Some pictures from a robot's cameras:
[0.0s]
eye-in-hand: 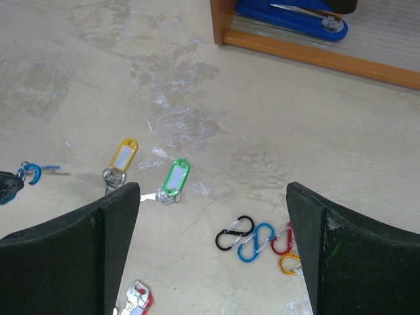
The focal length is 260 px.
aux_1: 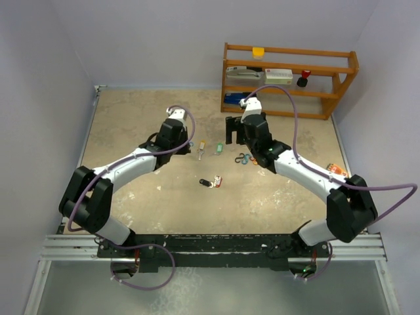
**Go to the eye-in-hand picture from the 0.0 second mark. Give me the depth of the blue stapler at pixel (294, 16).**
340 mm

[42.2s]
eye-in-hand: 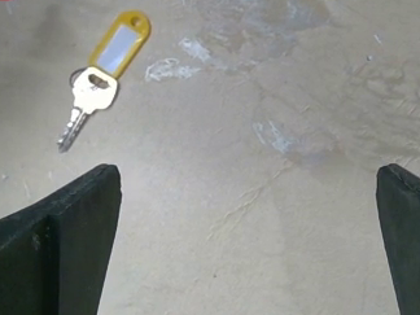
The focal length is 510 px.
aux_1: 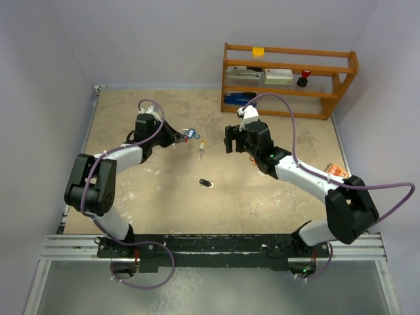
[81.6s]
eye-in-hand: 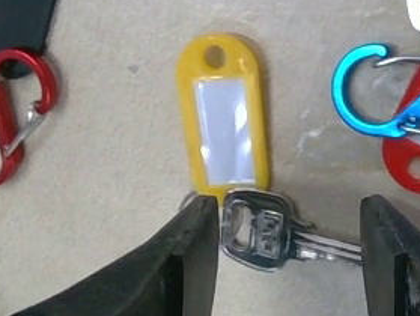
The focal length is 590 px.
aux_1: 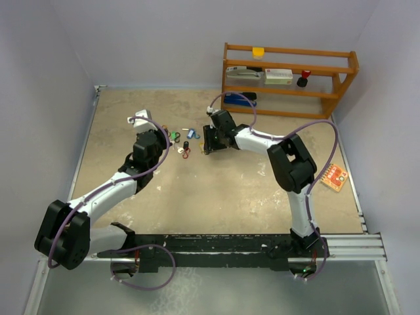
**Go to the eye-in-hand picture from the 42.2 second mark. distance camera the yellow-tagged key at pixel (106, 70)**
313 mm

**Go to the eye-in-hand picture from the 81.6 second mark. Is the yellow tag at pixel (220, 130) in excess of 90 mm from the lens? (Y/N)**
Y

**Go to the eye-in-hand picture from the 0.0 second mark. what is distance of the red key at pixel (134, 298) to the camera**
291 mm

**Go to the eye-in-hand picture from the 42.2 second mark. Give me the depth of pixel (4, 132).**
322 mm

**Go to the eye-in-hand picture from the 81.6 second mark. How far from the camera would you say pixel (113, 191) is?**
184 mm

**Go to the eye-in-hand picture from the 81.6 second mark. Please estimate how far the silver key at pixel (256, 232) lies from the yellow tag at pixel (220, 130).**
30 mm

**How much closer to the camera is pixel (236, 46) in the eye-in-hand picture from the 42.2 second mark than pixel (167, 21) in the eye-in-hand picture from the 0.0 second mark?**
77 mm

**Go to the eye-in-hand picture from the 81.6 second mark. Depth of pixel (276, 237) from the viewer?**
160 mm

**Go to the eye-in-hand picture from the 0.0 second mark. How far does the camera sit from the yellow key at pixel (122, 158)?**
332 mm

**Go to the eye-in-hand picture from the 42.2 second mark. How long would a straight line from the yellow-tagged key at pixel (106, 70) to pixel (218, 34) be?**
71 mm

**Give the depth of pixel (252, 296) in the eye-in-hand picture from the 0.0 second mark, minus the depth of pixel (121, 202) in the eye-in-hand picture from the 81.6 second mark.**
101 mm

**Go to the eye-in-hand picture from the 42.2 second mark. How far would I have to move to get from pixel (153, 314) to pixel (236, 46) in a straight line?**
160 mm

